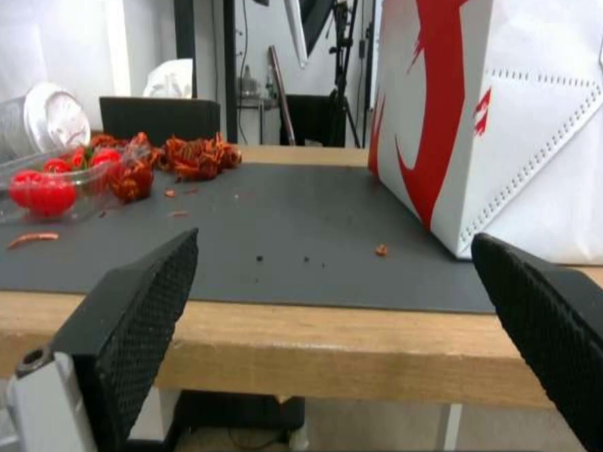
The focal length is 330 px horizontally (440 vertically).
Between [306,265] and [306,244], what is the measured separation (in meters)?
0.03

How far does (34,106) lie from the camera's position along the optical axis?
448 millimetres

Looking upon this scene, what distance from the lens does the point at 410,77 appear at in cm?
29.9

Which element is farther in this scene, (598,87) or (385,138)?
(385,138)

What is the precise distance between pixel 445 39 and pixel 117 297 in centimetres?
24.7

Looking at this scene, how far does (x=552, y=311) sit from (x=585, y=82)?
0.626 ft

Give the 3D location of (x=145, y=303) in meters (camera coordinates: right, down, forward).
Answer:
(-0.039, 0.015, 0.084)

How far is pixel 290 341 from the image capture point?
154 millimetres

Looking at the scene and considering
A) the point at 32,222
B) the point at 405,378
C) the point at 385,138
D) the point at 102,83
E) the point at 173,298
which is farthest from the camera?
the point at 102,83

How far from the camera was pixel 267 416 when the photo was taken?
1.17 meters

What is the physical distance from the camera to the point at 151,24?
863mm

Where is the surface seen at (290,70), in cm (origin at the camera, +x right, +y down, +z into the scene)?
(-9.1, -99.9, 283.7)

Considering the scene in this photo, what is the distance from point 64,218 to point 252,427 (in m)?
1.04

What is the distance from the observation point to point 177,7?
0.88 metres

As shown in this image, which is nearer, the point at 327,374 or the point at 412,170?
the point at 327,374

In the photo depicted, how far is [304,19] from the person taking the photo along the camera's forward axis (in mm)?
1244

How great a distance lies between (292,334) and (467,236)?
13.9 centimetres

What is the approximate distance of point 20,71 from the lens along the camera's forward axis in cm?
80.2

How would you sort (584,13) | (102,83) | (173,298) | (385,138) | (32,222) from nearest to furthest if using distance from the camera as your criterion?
(173,298)
(584,13)
(32,222)
(385,138)
(102,83)

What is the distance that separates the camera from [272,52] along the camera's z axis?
2708 millimetres

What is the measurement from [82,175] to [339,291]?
9.37 inches

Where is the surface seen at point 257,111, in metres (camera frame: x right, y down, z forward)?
(-0.255, -0.496, 1.930)

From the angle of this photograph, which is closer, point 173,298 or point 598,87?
point 173,298
